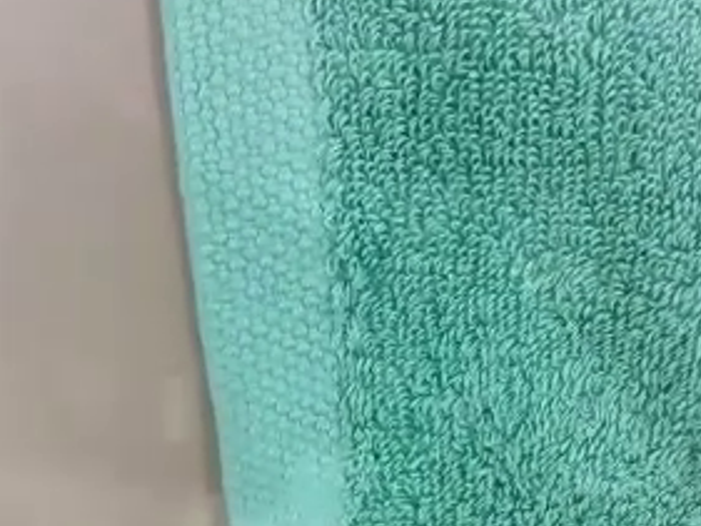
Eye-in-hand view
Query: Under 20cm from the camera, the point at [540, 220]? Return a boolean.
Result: true
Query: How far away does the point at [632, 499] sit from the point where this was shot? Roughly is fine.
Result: About 14cm.
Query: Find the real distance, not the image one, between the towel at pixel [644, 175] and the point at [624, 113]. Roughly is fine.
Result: Around 1cm, point to point.
